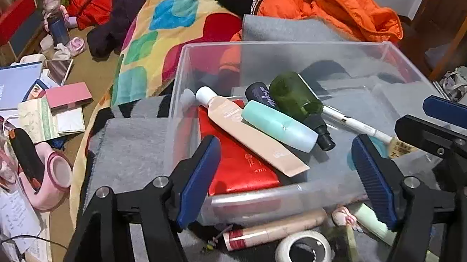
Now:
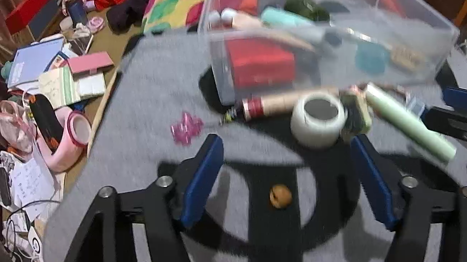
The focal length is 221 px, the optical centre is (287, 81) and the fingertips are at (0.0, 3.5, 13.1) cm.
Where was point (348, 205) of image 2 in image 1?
out of view
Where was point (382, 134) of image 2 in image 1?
[371, 252]
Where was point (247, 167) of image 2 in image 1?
out of view
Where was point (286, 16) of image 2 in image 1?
[271, 116]
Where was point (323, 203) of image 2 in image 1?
out of view
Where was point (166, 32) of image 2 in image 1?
[135, 112]
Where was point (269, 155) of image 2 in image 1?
out of view
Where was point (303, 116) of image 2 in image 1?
out of view
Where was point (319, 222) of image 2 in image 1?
out of view
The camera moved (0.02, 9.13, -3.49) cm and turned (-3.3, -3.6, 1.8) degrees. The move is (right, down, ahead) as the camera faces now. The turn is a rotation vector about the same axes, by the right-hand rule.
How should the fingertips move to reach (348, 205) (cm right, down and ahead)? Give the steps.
Same point in image 1: out of view, so can't triangulate
Depth ≈ 12.7 cm
Right of the camera ≈ 4.1 cm
Down from the camera ≈ 8.4 cm
Offset = (right, down, depth) − fingertips = (4.1, 8.4, 12.7) − (0.0, 3.5, 13.1) = (4.1, 4.9, -0.4) cm
Between the fingers? no
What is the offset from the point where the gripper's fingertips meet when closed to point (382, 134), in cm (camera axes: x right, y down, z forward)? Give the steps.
Same point in image 1: (371, 252)
Lens distortion: too large to triangulate
Depth ≈ 17.4 cm
Right of the camera ≈ 8.2 cm
Down from the camera ≈ 4.6 cm
Offset = (right, down, depth) − fingertips = (8.2, 4.6, 17.4) − (0.0, 3.5, 13.1) = (8.2, 1.1, 4.3) cm
Between the fingers? no
